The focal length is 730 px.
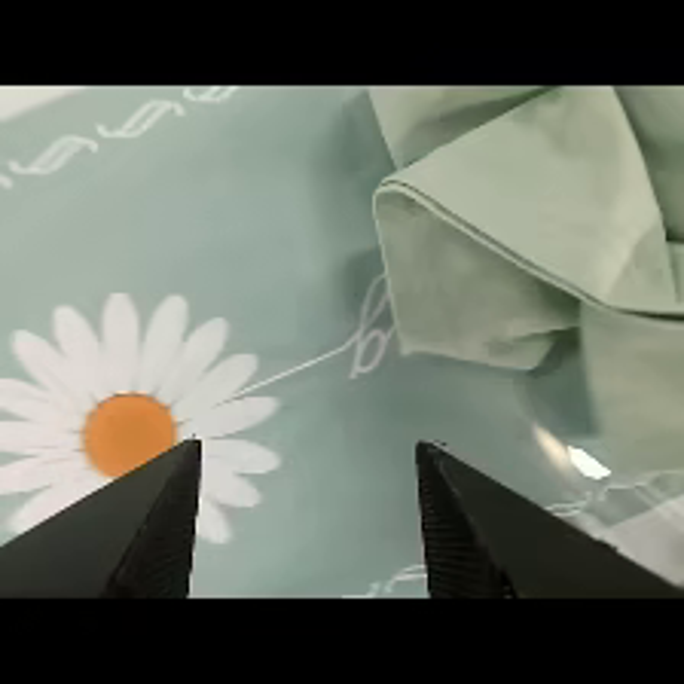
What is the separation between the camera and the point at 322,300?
304mm

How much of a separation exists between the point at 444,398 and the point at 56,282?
16.9 centimetres

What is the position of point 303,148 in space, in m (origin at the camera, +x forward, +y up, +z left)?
(0.290, 0.081, 0.006)

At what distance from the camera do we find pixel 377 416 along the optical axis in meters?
0.32

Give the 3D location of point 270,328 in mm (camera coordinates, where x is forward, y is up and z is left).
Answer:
(304, 11, 20)

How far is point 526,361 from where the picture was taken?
0.32 meters

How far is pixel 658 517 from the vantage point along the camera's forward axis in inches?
13.90

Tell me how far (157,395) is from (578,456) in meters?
0.19

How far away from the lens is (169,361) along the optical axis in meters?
0.30

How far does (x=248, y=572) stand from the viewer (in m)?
0.33

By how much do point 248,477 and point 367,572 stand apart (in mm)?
74

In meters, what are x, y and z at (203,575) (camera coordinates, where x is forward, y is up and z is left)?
(0.324, -0.098, 0.051)

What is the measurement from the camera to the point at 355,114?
0.29 metres

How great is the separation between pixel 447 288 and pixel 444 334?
0.065ft

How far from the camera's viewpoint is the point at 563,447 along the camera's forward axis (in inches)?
13.27

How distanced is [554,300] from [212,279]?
0.476 ft

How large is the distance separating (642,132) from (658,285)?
0.06 m

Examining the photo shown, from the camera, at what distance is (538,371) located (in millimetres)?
327
